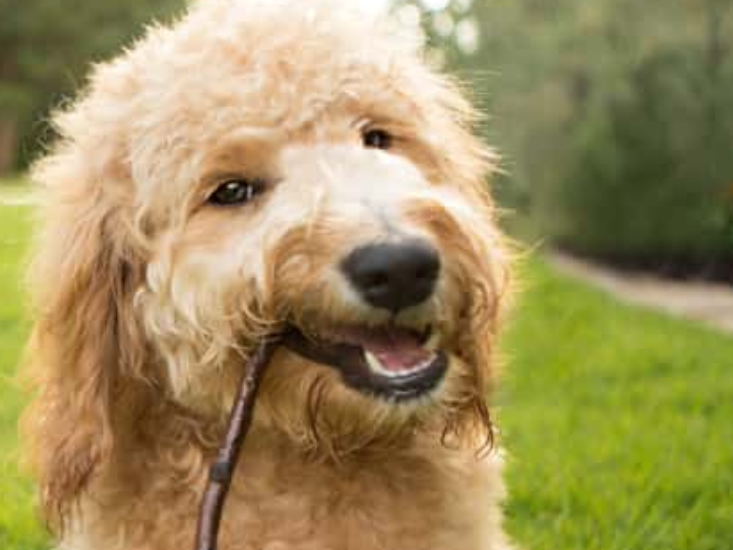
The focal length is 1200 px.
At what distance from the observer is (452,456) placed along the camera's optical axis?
93.0 inches

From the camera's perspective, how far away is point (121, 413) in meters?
2.35

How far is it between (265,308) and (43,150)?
3.24 feet

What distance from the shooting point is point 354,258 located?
199cm

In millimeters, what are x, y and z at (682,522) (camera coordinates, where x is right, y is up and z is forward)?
(856, -685, 3454)

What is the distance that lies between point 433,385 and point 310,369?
210mm

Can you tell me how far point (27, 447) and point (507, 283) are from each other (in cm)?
99

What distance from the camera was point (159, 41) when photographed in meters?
2.47

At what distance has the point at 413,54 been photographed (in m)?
2.64

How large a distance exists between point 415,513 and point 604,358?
3651mm

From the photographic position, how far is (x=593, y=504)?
3.64 metres

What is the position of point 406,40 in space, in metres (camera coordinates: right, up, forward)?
(0.08, 0.50, 2.67)

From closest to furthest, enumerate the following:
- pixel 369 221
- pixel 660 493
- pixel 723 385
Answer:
pixel 369 221 < pixel 660 493 < pixel 723 385

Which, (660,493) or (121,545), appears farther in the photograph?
(660,493)

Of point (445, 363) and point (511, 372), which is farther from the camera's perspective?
point (511, 372)

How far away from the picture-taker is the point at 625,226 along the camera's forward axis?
10050mm

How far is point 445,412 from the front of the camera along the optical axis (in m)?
2.18

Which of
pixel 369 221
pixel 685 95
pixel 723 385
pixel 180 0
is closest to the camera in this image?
pixel 369 221

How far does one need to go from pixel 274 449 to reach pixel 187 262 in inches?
15.4

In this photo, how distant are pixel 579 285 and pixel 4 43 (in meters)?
28.2

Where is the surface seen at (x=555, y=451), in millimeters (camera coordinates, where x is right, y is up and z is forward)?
(640, -610, 4264)

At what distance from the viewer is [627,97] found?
31.9 feet
